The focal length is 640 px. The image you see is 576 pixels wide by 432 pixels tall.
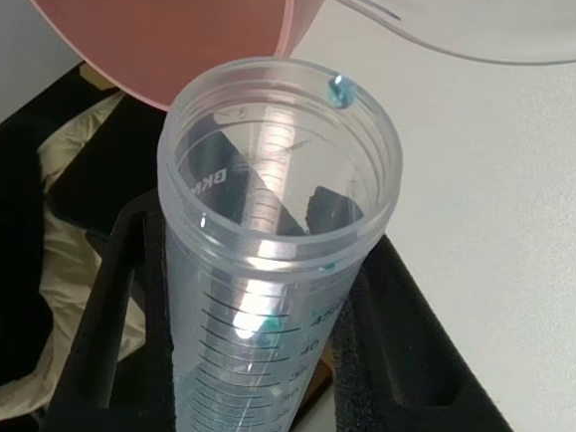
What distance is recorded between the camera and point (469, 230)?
305mm

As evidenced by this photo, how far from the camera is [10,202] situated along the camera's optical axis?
3.118ft

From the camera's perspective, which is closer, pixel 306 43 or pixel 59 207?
pixel 306 43

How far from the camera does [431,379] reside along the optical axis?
8.8 centimetres

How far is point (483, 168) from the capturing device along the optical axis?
275 mm

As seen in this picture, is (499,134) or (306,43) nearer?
(499,134)

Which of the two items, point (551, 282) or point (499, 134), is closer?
point (499, 134)

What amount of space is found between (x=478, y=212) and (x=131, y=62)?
0.528 ft

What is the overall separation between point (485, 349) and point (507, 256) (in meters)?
0.08

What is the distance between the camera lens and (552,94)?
0.23 meters

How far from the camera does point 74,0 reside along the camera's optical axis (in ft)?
0.81

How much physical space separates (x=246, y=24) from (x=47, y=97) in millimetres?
881

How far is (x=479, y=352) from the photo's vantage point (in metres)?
0.36

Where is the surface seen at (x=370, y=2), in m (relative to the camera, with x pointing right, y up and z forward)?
(0.014, 0.037, 0.114)

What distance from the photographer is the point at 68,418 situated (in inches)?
2.92

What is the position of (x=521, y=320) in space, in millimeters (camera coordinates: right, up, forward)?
(109, -50, 323)

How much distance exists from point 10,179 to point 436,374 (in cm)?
99.9
